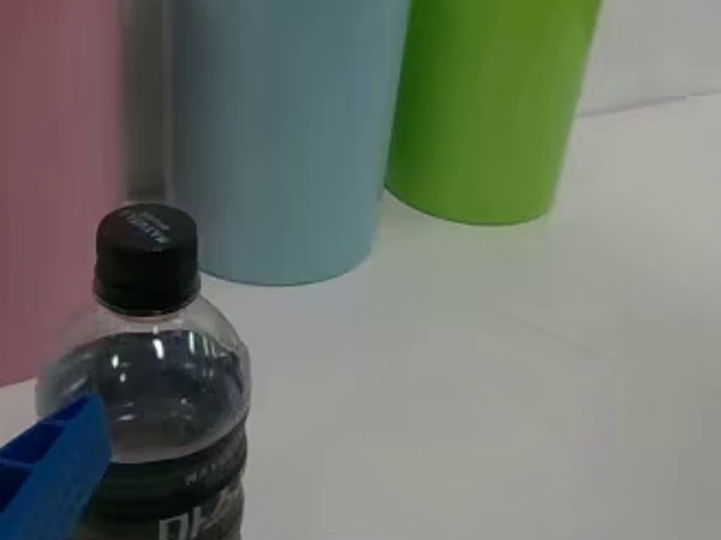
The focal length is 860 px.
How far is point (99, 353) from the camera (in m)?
0.258
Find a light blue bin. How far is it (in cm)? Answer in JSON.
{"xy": [282, 57], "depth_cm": 49.2}
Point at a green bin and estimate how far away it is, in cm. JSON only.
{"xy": [501, 27], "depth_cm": 60.3}
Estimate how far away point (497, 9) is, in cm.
59.7
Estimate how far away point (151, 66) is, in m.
0.602
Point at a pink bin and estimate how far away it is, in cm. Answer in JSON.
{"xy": [16, 31], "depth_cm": 37.1}
